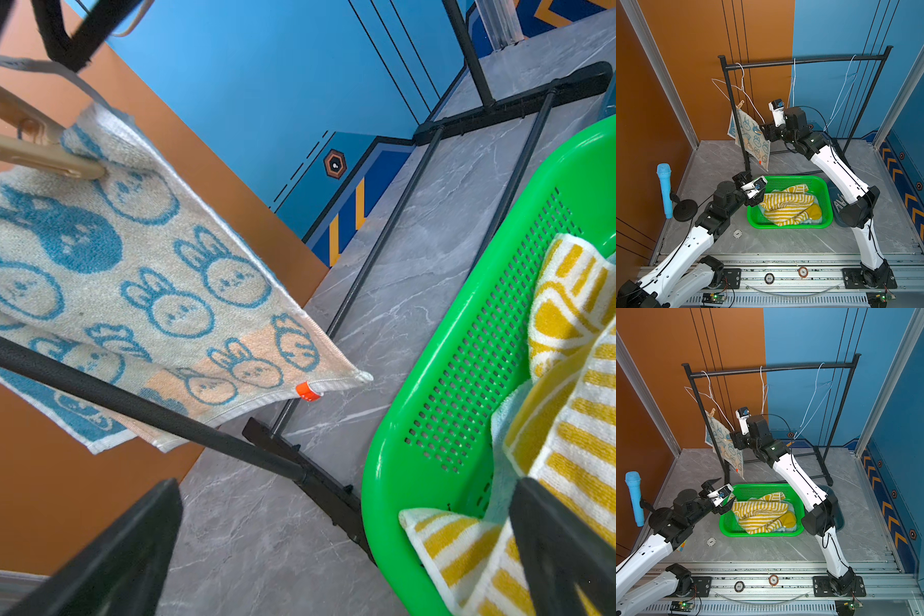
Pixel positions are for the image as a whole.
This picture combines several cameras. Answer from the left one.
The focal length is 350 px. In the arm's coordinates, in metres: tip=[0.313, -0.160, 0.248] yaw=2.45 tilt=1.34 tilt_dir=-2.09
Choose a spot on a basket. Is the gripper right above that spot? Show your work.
Basket: at (453, 319)
Where the gripper would land: (507, 578)
Error right in the picture ~ 0.008 m, ignoring height (the point only appears left of the landing spot because of the viewpoint)
Error up in the picture ~ 0.157 m
Picture right, in the arm's axes = (cos(yaw), sin(yaw)) = (cos(2.45), sin(2.45)) = (-0.770, 0.638)
Picture up, in the arm's axes = (-sin(yaw), cos(yaw)) = (-0.638, -0.770)
Move = error right * picture right + error up * picture up = 0.008 * (-0.770, 0.638) + 0.157 * (-0.638, -0.770) = (-0.106, -0.116) m
Target = tip + move = (0.313, -0.160) + (-0.106, -0.116) = (0.207, -0.276) m
Distance to move = sqrt((-0.106)**2 + (-0.116)**2) = 0.157 m
Lined up (within 0.02 m)? 0.157 >= 0.02, so no
